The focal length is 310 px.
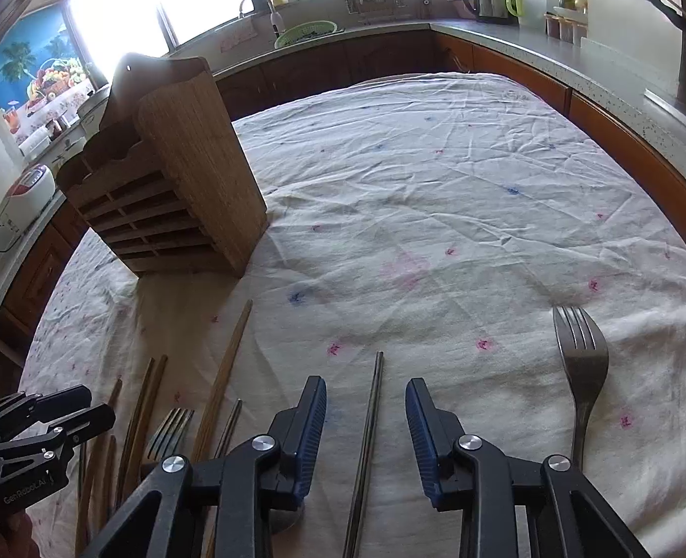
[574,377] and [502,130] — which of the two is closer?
[574,377]

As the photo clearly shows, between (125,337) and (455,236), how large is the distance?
264 mm

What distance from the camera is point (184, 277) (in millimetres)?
227

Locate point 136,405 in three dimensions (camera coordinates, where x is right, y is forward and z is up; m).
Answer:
(-0.141, 0.159, -0.080)

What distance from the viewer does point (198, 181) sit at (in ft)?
0.54

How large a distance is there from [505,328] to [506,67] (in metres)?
0.66

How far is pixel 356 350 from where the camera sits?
0.15 m

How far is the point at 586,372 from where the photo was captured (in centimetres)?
10.0

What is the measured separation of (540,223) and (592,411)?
126 millimetres

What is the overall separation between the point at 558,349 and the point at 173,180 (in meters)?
0.22

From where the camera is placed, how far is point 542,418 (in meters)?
0.10

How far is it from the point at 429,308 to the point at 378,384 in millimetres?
48

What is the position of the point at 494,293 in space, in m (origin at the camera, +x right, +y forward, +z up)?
(0.081, 0.151, -0.007)

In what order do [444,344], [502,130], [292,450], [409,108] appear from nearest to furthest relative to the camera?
1. [292,450]
2. [444,344]
3. [502,130]
4. [409,108]

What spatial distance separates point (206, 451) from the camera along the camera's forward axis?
0.13m

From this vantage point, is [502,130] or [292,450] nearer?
[292,450]

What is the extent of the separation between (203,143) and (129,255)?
5.65 inches

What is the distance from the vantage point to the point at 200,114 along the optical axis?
152 mm

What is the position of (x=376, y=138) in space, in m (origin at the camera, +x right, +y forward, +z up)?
(0.032, 0.291, 0.145)

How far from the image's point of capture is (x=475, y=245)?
0.572 feet

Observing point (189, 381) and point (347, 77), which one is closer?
point (189, 381)

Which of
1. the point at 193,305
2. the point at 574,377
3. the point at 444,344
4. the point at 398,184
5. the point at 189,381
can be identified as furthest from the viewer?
the point at 398,184

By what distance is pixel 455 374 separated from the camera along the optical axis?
13.0cm
